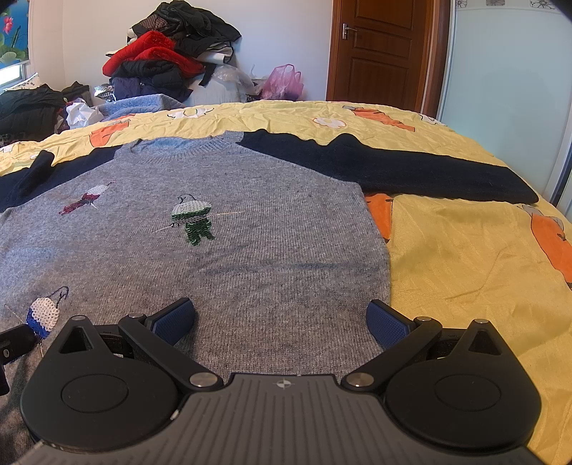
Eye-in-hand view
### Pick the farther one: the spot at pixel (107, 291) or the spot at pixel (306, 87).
the spot at pixel (306, 87)

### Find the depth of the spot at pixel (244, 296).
15.1 centimeters

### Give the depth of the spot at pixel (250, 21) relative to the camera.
161.8 centimeters

